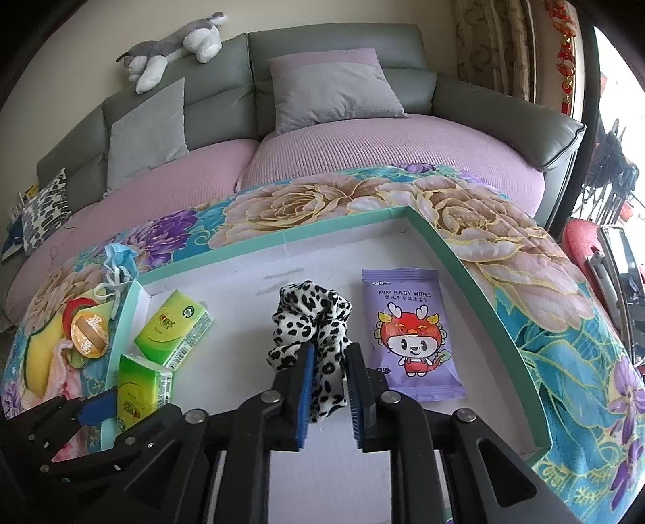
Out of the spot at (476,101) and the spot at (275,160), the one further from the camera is the spot at (476,101).
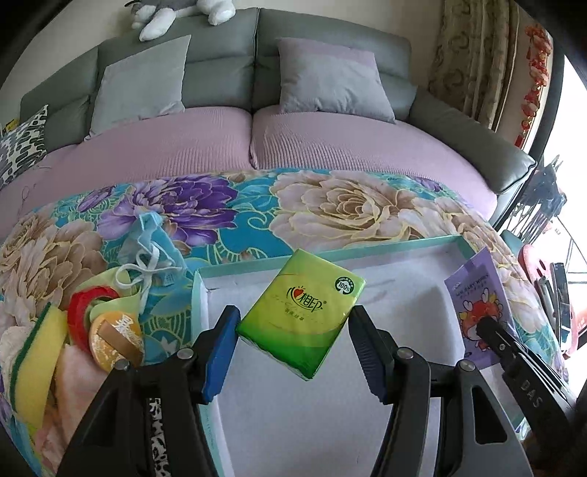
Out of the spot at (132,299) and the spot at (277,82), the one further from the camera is the spot at (277,82).
